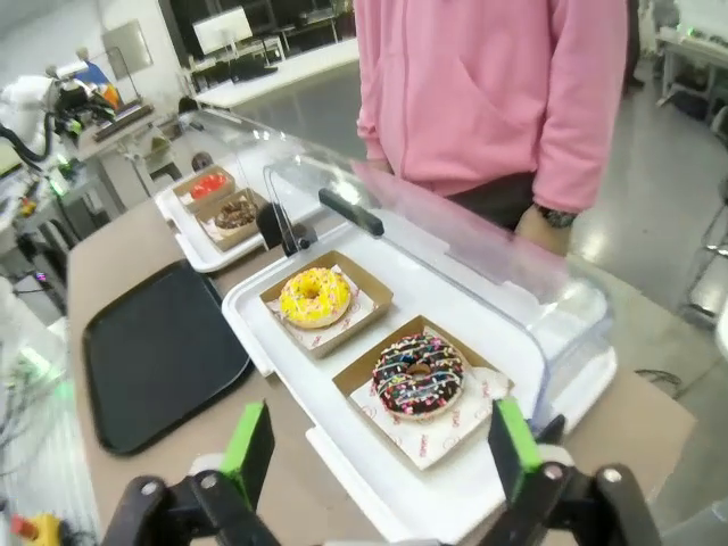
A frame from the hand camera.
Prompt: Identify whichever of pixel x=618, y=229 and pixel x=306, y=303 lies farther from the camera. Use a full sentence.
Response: Between pixel x=618, y=229 and pixel x=306, y=303, the object deeper in the scene is pixel x=618, y=229.

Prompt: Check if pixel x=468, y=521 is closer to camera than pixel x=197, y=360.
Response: Yes

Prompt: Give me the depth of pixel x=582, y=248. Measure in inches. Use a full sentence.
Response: From where the picture was taken, pixel x=582, y=248 is about 67.2 in away.

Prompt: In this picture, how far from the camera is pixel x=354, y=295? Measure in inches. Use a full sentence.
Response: In camera coordinates, pixel x=354, y=295 has a depth of 21.4 in.

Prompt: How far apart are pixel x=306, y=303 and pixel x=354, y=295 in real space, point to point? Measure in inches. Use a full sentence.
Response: Measured point to point, pixel x=306, y=303 and pixel x=354, y=295 are 2.7 in apart.

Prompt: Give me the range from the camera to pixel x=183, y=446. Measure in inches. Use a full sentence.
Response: Pixel x=183, y=446 lies at roughly 16.8 in from the camera.

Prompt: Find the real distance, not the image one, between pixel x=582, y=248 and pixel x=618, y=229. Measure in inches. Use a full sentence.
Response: The vector from pixel x=582, y=248 to pixel x=618, y=229 has a length of 10.6 in.

